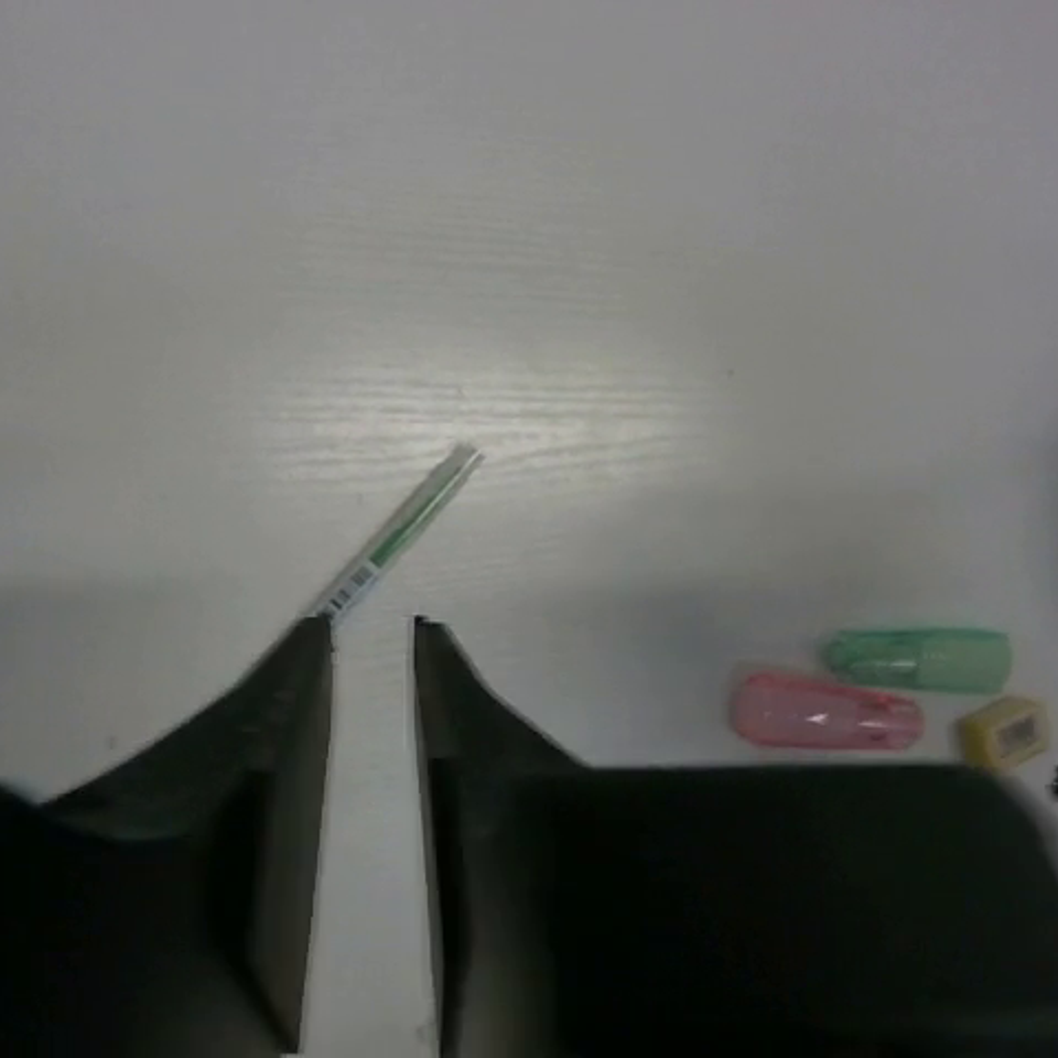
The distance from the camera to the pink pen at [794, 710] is 325 mm.
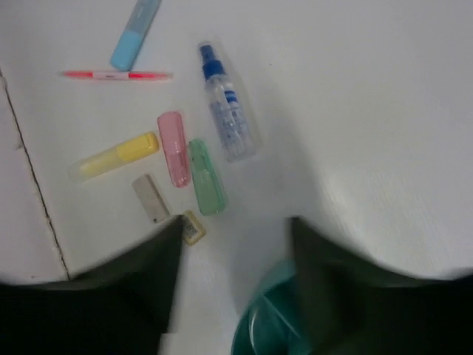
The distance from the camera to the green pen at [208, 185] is 315 mm.
